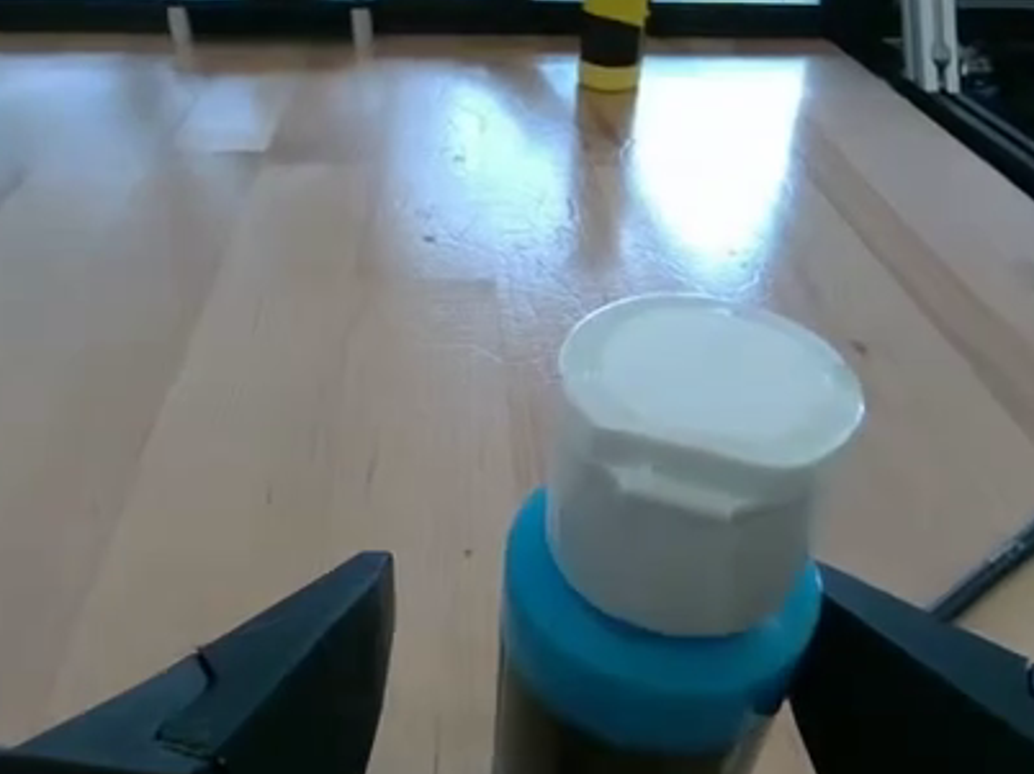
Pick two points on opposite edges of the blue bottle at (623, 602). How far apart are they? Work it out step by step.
Real size ~ 3.1 cm
Edge pixels: (505, 577), (807, 643)
Size in the image = sqrt((807 - 505)**2 + (643 - 577)**2) = 309 px
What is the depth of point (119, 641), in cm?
16.8
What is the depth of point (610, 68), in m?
0.434
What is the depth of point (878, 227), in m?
0.325
